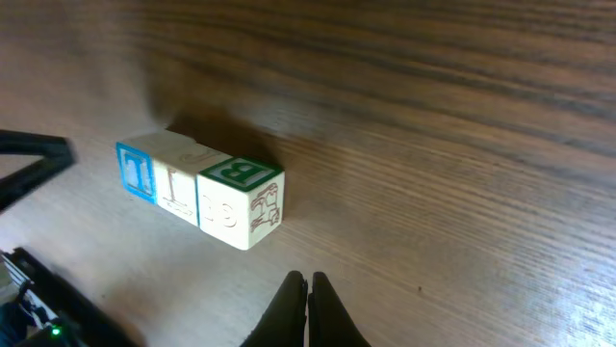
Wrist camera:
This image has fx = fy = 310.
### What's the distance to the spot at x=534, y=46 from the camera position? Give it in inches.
The camera is 3.5 inches from the spot at x=534, y=46.

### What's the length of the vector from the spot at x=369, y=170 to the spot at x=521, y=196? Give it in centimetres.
Roughly 5.3 centimetres in a straight line.

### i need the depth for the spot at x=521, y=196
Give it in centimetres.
Depth: 10.3 centimetres.

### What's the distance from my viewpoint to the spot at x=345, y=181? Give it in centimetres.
The camera is 13.7 centimetres from the spot at x=345, y=181.

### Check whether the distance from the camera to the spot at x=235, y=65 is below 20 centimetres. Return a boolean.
true

